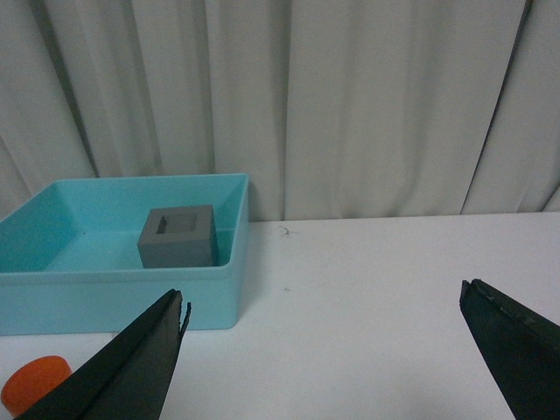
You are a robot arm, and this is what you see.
In the direction the gripper is pointing, how far off is the square-recess cube at (x=178, y=238)?
a. 2.6 inches
b. 23.7 inches
c. 5.4 inches
d. 11.3 inches
d
If the gripper were to line up with the square-recess cube at (x=178, y=238), would it shift left or right?
a. left
b. right
a
